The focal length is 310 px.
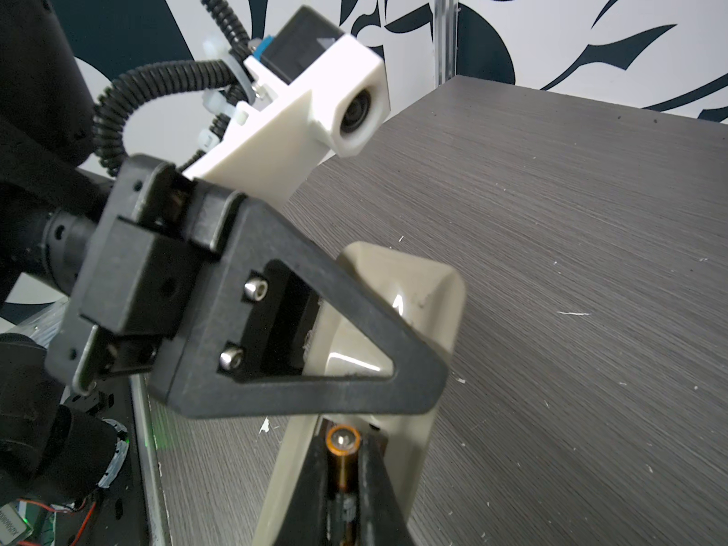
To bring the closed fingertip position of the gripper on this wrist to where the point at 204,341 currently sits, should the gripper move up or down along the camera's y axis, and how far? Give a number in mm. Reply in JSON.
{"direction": "up", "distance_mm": 33}

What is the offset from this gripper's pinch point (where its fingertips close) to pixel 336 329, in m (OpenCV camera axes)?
(-0.002, -0.033, 0.011)

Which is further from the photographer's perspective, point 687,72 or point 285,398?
point 687,72

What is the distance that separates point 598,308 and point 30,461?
457 mm

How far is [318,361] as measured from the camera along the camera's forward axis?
10.4 centimetres

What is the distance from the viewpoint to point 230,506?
0.782ft

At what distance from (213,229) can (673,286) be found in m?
0.37

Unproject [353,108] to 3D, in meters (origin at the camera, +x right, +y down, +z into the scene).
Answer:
(-0.005, -0.063, 0.125)

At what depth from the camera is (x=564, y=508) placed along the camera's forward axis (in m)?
0.21

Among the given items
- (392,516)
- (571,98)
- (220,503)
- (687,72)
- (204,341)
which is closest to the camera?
(392,516)

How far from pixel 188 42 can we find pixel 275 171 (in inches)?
17.54

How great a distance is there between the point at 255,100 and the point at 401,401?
0.13 metres

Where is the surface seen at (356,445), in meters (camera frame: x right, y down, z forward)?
(-0.002, 0.045, 0.084)

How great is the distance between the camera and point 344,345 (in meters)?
0.10

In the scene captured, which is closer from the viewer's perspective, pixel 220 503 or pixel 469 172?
pixel 220 503

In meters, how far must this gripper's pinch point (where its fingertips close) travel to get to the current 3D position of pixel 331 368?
0.02

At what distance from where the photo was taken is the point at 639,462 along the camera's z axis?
0.21 m

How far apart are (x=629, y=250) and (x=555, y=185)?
11.3 cm

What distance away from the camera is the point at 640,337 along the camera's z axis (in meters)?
0.26

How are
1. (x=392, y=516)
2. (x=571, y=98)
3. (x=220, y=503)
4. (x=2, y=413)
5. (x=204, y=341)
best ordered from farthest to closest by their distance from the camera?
(x=571, y=98)
(x=220, y=503)
(x=2, y=413)
(x=204, y=341)
(x=392, y=516)

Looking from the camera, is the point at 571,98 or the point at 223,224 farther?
the point at 571,98

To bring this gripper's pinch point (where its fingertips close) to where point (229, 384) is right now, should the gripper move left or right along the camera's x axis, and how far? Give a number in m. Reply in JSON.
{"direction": "left", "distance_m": 0.032}

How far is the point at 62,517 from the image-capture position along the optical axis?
240mm

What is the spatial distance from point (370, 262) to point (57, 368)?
0.309 ft

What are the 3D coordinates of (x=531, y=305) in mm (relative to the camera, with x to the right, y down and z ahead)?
(155, 29, 298)

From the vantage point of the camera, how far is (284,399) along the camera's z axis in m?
0.09

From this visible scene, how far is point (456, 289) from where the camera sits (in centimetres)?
10.6
